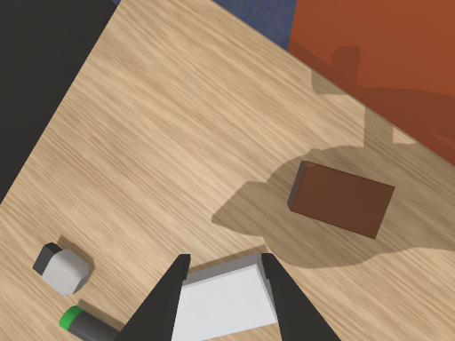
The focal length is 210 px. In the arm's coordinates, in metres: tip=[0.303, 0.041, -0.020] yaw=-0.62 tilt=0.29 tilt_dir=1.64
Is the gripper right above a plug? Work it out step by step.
Plug: pixel (61, 269)
Spot straight below the gripper: (234, 237)
Offset right in the picture ≈ -0.131 m
Offset up in the picture ≈ -0.027 m
Picture right, in the arm's axes = (cos(yaw), sin(yaw)) = (cos(-0.62), sin(-0.62)) = (0.814, -0.581)
Picture up, in the arm's axes = (-sin(yaw), cos(yaw)) = (0.581, 0.814)
Move = offset right × picture right + offset up × picture up = -0.131 × (0.814, -0.581) + (-0.027) × (0.581, 0.814) = (-0.122, 0.054) m
New position = tip + move = (0.303, 0.041) + (-0.122, 0.054) = (0.181, 0.095) m
Distance to move = √((-0.122)² + 0.054²) = 0.133 m
Lined up (within 0.02 m)? 0.133 ≥ 0.02, so no
